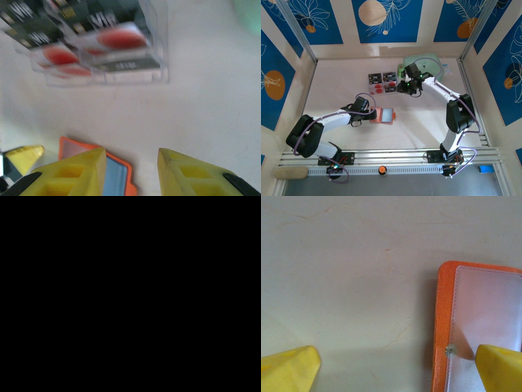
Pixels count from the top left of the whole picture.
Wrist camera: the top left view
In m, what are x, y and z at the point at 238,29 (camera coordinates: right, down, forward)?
(0.116, -0.073, 0.169)

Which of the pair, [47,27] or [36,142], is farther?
[36,142]

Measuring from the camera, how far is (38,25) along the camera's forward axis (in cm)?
18.1

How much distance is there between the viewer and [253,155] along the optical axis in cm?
17.4

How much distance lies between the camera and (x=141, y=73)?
0.223 m

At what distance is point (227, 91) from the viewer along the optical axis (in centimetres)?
17.9

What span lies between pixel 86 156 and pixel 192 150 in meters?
0.165

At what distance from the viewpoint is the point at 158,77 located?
213 mm

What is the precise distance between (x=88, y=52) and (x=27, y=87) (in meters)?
0.220

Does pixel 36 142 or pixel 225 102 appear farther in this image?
pixel 36 142

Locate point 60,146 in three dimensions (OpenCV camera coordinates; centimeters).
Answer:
(-13.2, 9.1, 30.4)

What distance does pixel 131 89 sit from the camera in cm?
23.3

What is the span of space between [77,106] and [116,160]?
11.4cm

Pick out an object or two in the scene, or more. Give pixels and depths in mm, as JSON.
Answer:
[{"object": "credit cards", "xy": [118, 39], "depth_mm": 169}, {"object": "worktop", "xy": [204, 114], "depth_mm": 192}]

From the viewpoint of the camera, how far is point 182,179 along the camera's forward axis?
0.198ft

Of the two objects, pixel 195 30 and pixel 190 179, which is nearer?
pixel 190 179

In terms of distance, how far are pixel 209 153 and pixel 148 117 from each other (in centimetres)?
8.8

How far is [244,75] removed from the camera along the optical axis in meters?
0.170
